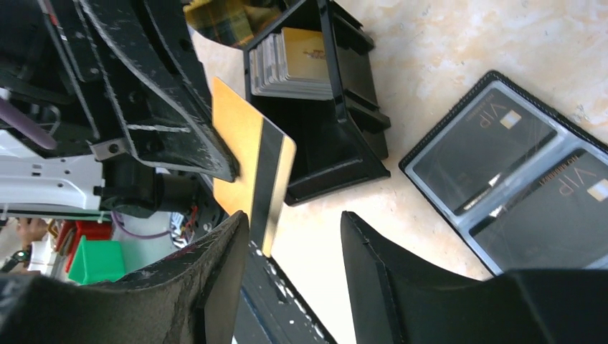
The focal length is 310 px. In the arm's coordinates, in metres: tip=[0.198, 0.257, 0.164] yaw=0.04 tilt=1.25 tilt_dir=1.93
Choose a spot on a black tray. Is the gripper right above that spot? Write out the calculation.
Black tray: pixel (358, 146)
Where the gripper would land: (295, 216)
Gap right in the image ≈ -0.022 m (measured in the arm's xy plane; from this camera angle, the point appears right of the landing spot)
Gap up in the image ≈ 0.066 m
Image right, in the arm's axes = (cos(yaw), sin(yaw)) = (cos(0.04), sin(0.04)) = (0.999, 0.040)
Image up, in the arm's axes = (-sin(yaw), cos(yaw)) = (-0.040, 0.999)
Move = gap right · image right + gap up · image up = -0.022 · (0.999, 0.040) + 0.066 · (-0.040, 0.999) = (-0.025, 0.065) m
Goal = tip + move = (0.198, 0.257) + (-0.025, 0.065) = (0.173, 0.322) m
Distance to move = √((-0.025)² + 0.065²) = 0.070 m
Lined up (within 0.02 m)? 0.070 ≥ 0.02, so no
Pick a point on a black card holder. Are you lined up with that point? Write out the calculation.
Black card holder: pixel (513, 168)
Where the gripper would land: (295, 216)
Gap right in the image ≈ 0.071 m
Gap up in the image ≈ 0.040 m
Image right, in the arm's axes = (cos(yaw), sin(yaw)) = (cos(0.04), sin(0.04)) = (0.999, 0.040)
Image up, in the arm's axes = (-sin(yaw), cos(yaw)) = (-0.040, 0.999)
Move = gap right · image right + gap up · image up = 0.071 · (0.999, 0.040) + 0.040 · (-0.040, 0.999) = (0.069, 0.043) m
Goal = tip + move = (0.198, 0.257) + (0.069, 0.043) = (0.267, 0.300) m
Distance to move = √(0.069² + 0.043²) = 0.081 m
Lined up (within 0.02 m)? 0.081 ≥ 0.02, so no
